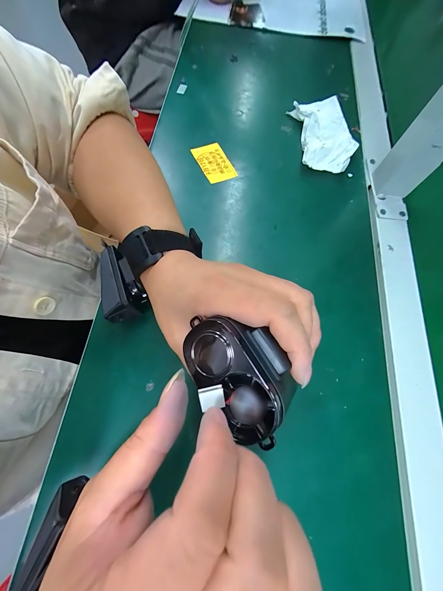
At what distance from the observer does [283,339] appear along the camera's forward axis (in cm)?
12.1

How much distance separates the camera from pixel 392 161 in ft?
0.886

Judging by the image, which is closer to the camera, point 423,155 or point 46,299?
point 46,299

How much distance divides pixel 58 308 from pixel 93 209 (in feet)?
0.338

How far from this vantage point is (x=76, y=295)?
223mm

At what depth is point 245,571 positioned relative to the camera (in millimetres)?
67

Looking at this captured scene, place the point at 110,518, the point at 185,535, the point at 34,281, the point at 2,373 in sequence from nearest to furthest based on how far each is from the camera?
the point at 185,535 < the point at 110,518 < the point at 2,373 < the point at 34,281

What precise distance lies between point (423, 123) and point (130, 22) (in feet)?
2.152

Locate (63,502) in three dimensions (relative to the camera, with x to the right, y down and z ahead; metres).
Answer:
(-0.096, 0.126, 0.146)

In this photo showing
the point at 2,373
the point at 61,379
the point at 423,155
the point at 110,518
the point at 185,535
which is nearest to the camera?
the point at 185,535

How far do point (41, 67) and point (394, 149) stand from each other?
36.5 cm

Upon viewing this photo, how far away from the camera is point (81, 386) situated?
233mm

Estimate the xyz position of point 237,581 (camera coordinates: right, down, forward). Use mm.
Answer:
(5, 80, 66)

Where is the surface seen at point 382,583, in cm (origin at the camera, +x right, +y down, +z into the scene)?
(12.1, 21.6, 17.6)

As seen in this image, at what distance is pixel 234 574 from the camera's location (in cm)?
6.7

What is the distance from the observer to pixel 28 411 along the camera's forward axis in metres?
0.172

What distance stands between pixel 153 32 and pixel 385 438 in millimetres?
871

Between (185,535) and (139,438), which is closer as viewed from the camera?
(185,535)

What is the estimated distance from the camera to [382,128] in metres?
0.644

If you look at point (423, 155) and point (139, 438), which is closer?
point (139, 438)

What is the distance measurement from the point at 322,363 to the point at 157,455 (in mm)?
179

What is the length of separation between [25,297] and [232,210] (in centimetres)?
22.0

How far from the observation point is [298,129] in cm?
33.6
